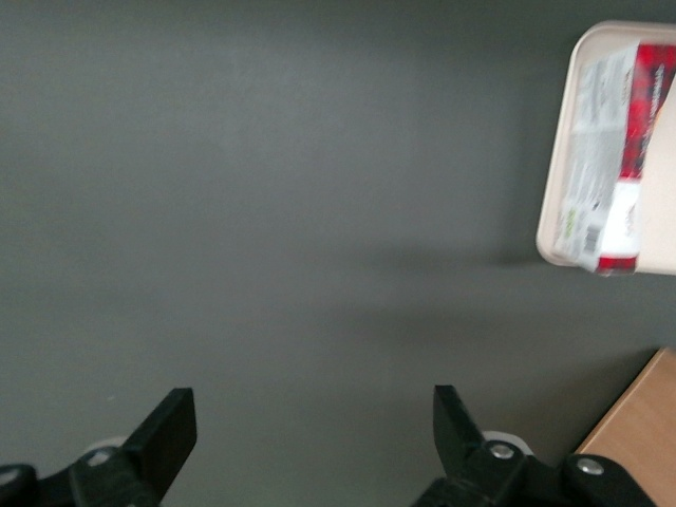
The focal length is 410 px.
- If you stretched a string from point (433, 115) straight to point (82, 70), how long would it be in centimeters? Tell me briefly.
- Between point (433, 115) and point (82, 70), the distance is 40.4 cm.
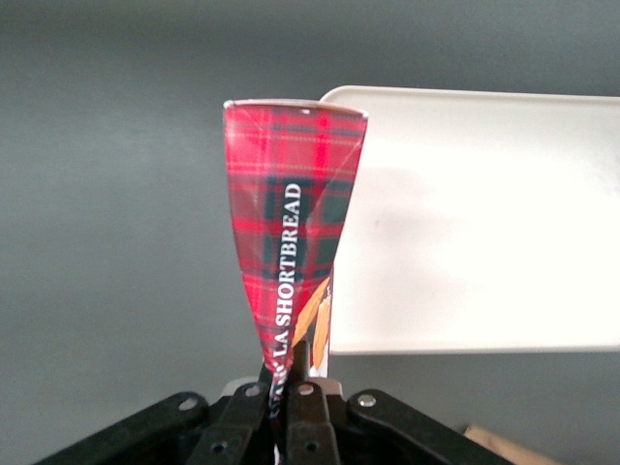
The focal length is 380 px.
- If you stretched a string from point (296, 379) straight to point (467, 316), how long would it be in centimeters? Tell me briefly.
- Between point (296, 379) and point (467, 316), the distance is 32.5 cm.
